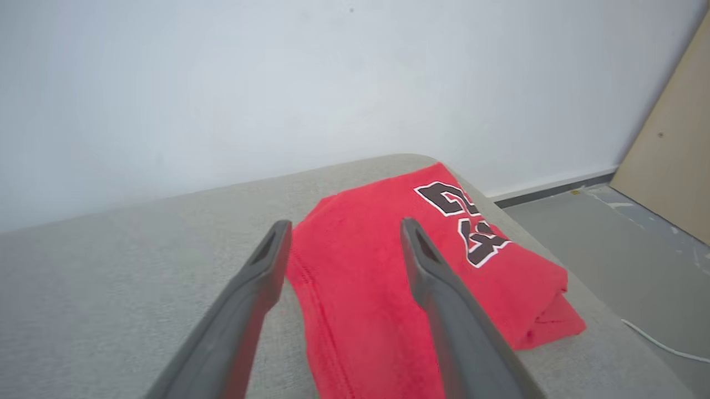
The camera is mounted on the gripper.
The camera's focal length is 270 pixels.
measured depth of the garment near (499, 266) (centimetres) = 22
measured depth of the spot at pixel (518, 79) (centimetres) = 60
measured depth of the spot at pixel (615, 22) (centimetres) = 58
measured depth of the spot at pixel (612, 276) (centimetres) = 62
